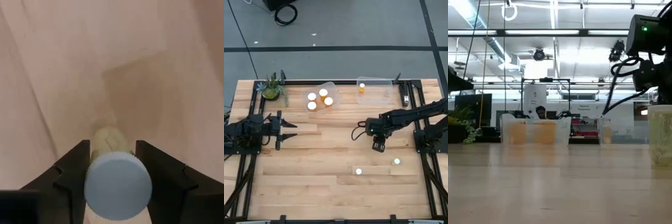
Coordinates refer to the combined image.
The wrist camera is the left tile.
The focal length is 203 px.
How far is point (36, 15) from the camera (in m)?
0.121
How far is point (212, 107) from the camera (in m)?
0.125
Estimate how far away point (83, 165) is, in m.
0.079
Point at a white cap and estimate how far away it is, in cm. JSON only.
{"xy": [118, 177], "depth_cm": 7.0}
